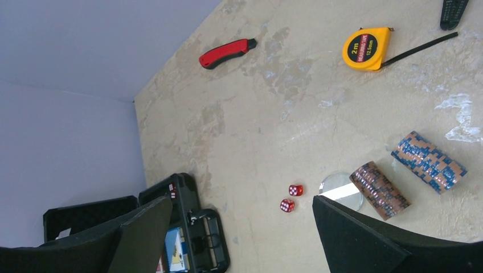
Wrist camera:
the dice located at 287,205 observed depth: 16.4 in
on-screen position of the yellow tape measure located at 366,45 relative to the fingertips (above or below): above
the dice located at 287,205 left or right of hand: right
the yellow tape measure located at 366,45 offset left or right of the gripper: 6.8 in to the right
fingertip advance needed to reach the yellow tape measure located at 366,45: 9.9 in
